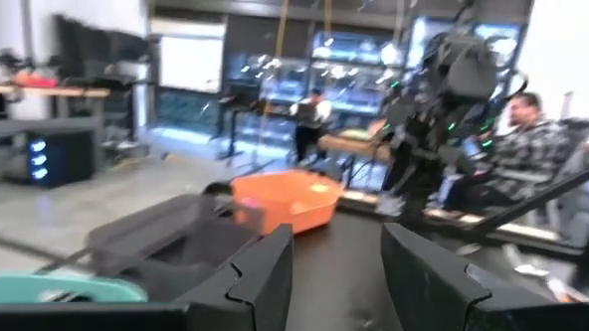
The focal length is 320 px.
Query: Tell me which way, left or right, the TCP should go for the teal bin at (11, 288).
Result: Left
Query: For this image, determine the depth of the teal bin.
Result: 25.4 cm
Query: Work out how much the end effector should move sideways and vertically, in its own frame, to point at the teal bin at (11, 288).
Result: Left 24.7 cm and down 11.1 cm
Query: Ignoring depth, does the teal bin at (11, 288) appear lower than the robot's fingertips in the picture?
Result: Yes
